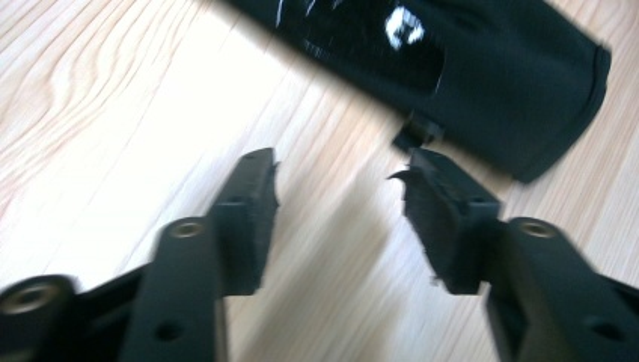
From this vantage point, how far off is the spot at (x=460, y=62)? Round it.
Answer:
12 cm.
Distance between the spot at (x=180, y=14) and the spot at (x=467, y=237) please
Round it.
Answer:
14 cm.
How far is the spot at (x=192, y=211) away from the spot at (x=460, y=62)? Round it.
Answer:
11 cm.
The spot at (x=192, y=211) and the spot at (x=467, y=237): which one is nearer to the camera?
Answer:
The spot at (x=467, y=237).
The spot at (x=472, y=319) is it farther from camera than the spot at (x=238, y=285)?
Answer:
Yes.
